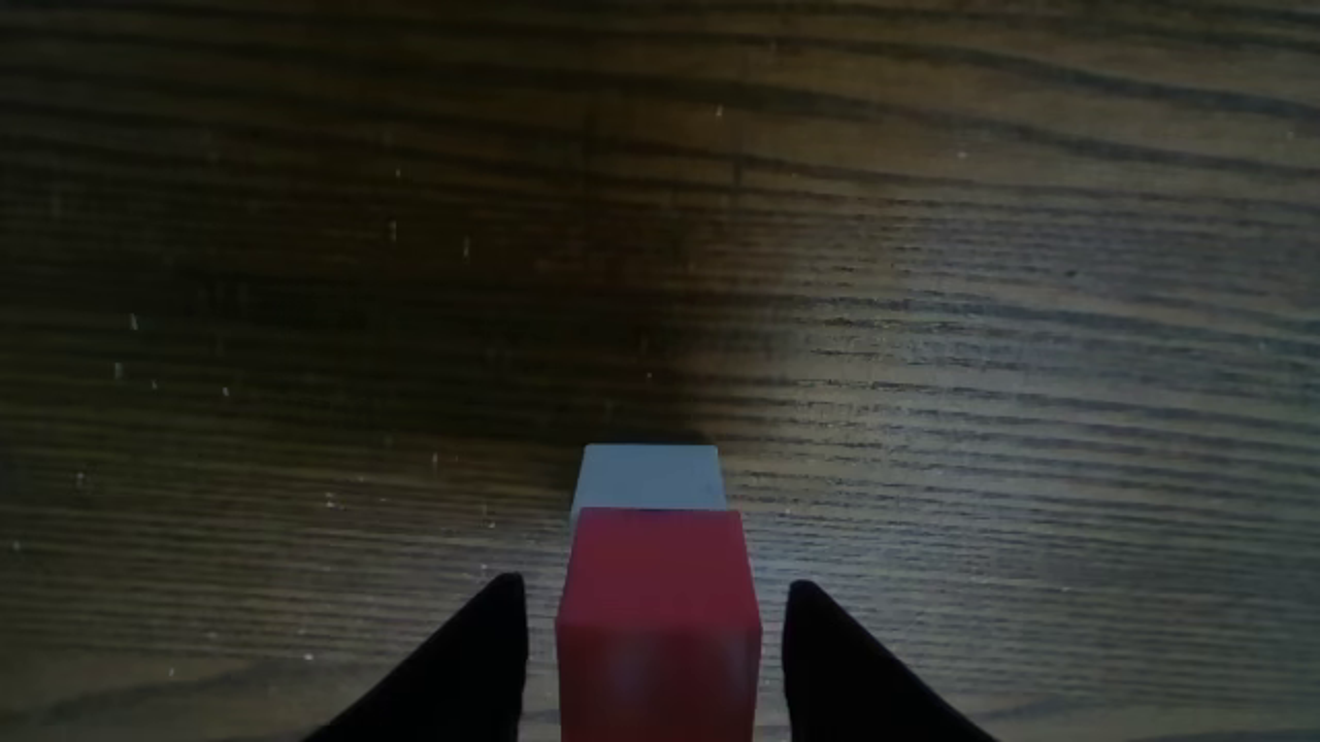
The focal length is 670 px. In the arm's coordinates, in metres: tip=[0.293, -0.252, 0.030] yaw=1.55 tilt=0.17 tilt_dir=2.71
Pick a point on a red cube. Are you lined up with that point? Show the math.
Red cube: pixel (656, 623)
Spot straight below the gripper: (647, 619)
Error right in the picture ≈ 0.002 m
Error up in the picture ≈ 0.008 m
Picture right, in the arm's axes = (cos(yaw), sin(yaw)) = (cos(1.55), sin(1.55)) = (0.021, 1.000)
Picture up, in the arm's axes = (-sin(yaw), cos(yaw)) = (-1.000, 0.021)
Move = error right × picture right + error up × picture up = 0.002 × (0.021, 1.000) + 0.008 × (-1.000, 0.021) = (-0.008, 0.002) m
Target = tip + move = (0.293, -0.252) + (-0.008, 0.002) = (0.285, -0.250) m
Distance to move = √((-0.008)² + 0.002²) = 0.008 m
Lined up (within 0.02 m)? 0.008 < 0.02, so yes
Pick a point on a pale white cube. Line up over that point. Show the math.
Pale white cube: pixel (650, 479)
Spot straight below the gripper: (647, 619)
Error right in the picture ≈ 0.001 m
Error up in the picture ≈ 0.009 m
Picture right, in the arm's axes = (cos(yaw), sin(yaw)) = (cos(1.55), sin(1.55)) = (0.021, 1.000)
Picture up, in the arm's axes = (-sin(yaw), cos(yaw)) = (-1.000, 0.021)
Move = error right × picture right + error up × picture up = 0.001 × (0.021, 1.000) + 0.009 × (-1.000, 0.021) = (-0.009, 0.001) m
Target = tip + move = (0.293, -0.252) + (-0.009, 0.001) = (0.284, -0.251) m
Distance to move = √((-0.009)² + 0.001²) = 0.009 m
Lined up before the move (within 0.02 m)? 0.009 < 0.02, so yes
